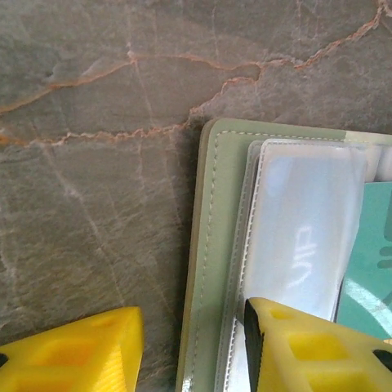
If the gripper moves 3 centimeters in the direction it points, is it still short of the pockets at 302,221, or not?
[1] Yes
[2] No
2
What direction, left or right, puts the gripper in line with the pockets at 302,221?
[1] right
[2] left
1
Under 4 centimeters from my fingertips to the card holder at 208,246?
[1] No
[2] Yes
2
